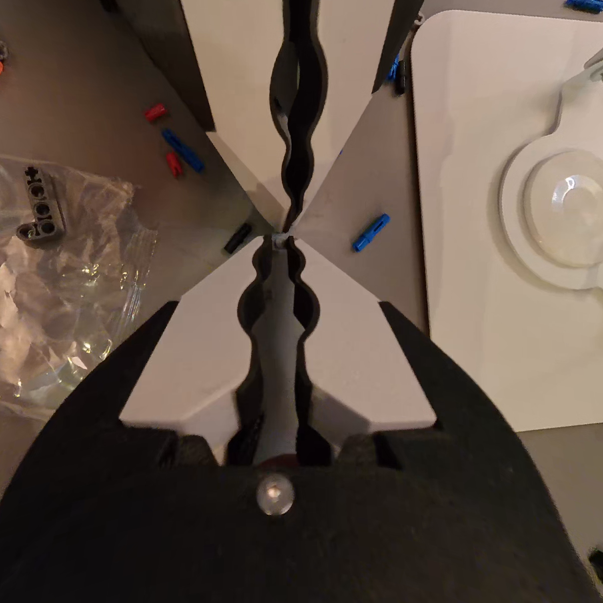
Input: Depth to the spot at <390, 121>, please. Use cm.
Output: 16.8 cm
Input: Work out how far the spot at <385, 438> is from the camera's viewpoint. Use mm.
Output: 66 mm
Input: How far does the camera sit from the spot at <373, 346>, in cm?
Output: 8.3 cm
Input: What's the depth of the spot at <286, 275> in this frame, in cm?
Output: 15.9 cm
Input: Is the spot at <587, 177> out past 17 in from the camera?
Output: no
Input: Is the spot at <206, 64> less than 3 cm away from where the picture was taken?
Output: no
